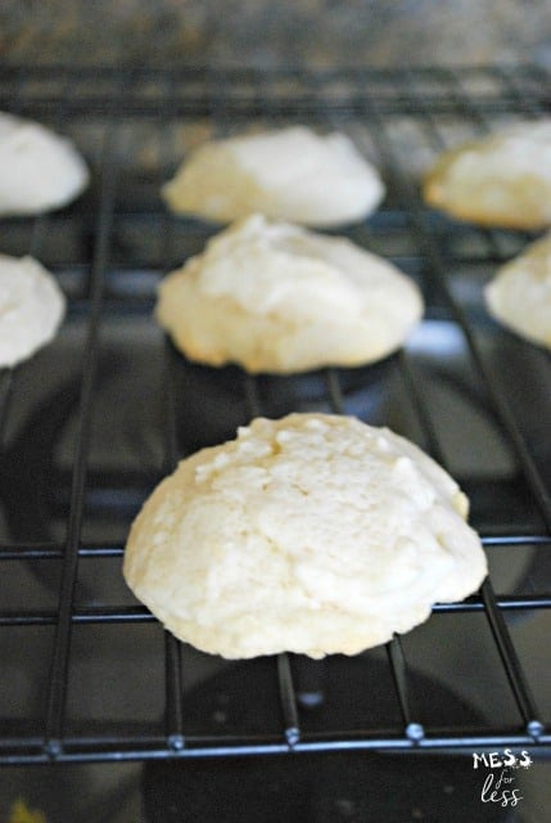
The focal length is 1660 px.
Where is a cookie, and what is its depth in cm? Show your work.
Pixel: (303, 540)
Edge pixels: (123, 561), (465, 525)
Size in the image = sqrt((465 - 123)^2 + (561 - 525)^2) = 344 px
Real size: about 6.0 cm
Distance from the camera = focal length * real size / size in the image = 1660 * 6.0 / 344 = 29.0 cm
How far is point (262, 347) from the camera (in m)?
0.37
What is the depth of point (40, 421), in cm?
35.7
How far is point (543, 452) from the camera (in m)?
0.36
